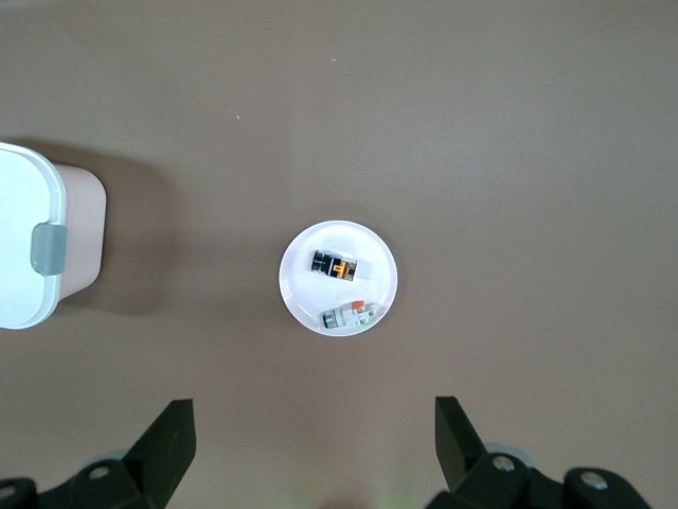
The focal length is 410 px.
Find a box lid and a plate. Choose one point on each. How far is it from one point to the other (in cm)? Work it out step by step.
Box lid: pixel (32, 185), depth ≈ 49.6 cm
Plate: pixel (309, 292), depth ≈ 65.7 cm
Offset in the image plane ≈ 35.8 cm
Depth offset = 65.7 − 49.6 = 16.1 cm
Straight-line distance = √(offset in the image plane² + depth offset²) = √(35.8² + 16.1²) = 39.3 cm
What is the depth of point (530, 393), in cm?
67.1
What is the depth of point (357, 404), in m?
0.689
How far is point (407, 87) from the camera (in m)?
0.606
